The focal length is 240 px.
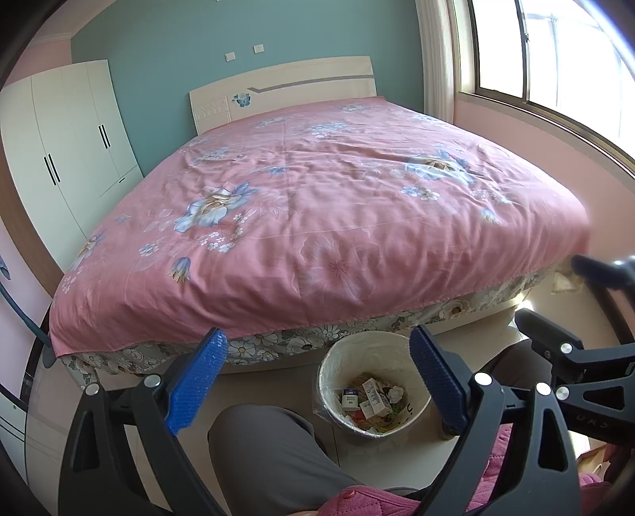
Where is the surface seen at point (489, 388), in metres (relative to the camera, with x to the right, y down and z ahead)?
(0.060, 0.044, 0.062)

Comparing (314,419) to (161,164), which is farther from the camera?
(161,164)

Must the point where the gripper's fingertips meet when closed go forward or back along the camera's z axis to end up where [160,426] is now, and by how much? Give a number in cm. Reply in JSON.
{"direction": "back", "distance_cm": 8.2}

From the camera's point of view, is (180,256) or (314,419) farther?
(314,419)

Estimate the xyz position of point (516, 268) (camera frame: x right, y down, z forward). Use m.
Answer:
(0.459, 0.012, 0.432)

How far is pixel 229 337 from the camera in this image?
17.57 inches

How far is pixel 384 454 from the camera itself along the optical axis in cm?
53.3

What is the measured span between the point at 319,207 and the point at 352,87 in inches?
84.56

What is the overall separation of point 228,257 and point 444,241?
15.26 inches

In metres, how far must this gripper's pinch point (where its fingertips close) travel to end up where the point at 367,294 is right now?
0.296

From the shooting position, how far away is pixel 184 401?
7.0 cm

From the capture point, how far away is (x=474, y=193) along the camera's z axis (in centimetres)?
47.1

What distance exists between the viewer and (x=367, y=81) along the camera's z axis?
1849 millimetres

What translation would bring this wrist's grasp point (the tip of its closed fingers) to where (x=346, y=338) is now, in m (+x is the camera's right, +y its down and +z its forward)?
(0.062, 0.138, 0.412)

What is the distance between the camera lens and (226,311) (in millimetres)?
408

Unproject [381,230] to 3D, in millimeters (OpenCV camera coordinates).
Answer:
(108, -57, 412)

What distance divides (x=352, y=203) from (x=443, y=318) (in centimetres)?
36.1

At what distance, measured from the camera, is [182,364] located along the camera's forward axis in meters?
0.082

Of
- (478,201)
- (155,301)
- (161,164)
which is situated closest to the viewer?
(155,301)

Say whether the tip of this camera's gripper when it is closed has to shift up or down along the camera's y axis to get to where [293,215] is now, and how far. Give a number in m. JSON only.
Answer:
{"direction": "up", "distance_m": 0.127}

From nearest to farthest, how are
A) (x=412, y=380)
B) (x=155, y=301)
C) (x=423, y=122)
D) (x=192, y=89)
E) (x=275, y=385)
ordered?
(x=155, y=301) < (x=412, y=380) < (x=275, y=385) < (x=423, y=122) < (x=192, y=89)

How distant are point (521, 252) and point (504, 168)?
34.0 cm

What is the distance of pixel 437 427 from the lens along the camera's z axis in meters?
0.561

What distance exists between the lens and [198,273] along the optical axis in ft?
1.294

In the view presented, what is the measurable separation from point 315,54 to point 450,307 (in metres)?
2.388

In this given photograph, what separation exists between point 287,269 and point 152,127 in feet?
8.864
